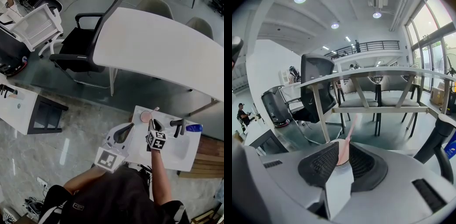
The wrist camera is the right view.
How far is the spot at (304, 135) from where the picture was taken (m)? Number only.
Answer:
0.848
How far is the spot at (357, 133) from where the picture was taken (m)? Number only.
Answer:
0.896
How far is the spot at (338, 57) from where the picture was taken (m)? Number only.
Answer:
4.319
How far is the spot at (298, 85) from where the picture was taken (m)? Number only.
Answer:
0.344
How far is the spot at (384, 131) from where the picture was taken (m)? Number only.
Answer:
0.806
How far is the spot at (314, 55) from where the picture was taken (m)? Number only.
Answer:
0.389
